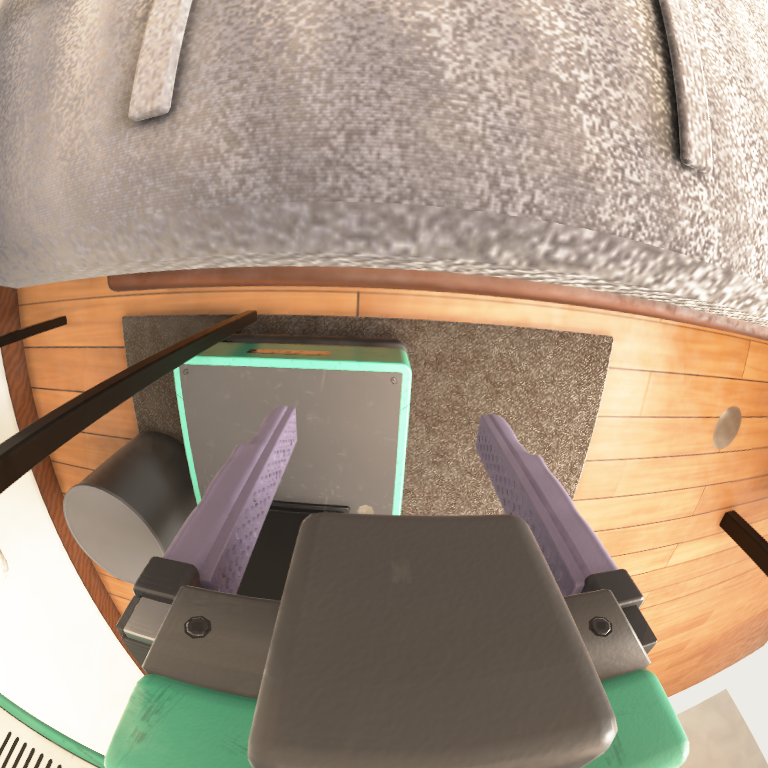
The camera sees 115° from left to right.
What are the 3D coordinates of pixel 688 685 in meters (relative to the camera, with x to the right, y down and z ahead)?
(2.515, 2.490, 1.706)

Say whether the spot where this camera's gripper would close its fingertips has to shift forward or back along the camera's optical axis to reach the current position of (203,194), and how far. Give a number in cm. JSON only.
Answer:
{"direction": "forward", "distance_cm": 2.5}

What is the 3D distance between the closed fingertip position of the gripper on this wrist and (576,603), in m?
0.119

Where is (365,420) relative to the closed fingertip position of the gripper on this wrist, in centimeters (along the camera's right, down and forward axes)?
(-3.1, 3.8, 43.3)

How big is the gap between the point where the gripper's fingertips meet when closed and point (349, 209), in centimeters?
12.8

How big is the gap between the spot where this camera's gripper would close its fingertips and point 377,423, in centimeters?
43.7

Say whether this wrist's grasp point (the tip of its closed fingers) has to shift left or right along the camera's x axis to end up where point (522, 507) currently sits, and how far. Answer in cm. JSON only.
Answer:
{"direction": "right", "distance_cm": 4.1}

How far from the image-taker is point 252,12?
145 millimetres

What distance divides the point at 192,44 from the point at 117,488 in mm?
757

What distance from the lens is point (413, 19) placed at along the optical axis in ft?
0.494

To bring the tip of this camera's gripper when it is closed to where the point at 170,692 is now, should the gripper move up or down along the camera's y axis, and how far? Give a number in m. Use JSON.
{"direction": "down", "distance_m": 0.023}

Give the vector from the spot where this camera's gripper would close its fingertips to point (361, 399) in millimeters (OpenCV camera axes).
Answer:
(-36, 4, 421)

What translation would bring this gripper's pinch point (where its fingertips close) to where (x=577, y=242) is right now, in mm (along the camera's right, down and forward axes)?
(123, -111, 46)

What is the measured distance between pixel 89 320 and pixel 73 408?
0.753 meters

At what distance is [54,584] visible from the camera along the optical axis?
33.12 inches

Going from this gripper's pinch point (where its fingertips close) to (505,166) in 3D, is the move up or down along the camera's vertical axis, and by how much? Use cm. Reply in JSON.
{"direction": "up", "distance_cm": 14.3}

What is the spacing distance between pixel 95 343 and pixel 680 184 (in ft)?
3.729

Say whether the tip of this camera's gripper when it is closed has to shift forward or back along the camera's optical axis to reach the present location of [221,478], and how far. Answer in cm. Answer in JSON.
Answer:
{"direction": "back", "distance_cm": 6.2}

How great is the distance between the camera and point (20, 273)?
225mm

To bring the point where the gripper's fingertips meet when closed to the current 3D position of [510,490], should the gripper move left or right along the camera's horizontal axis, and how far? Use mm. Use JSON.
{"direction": "right", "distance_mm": 41}
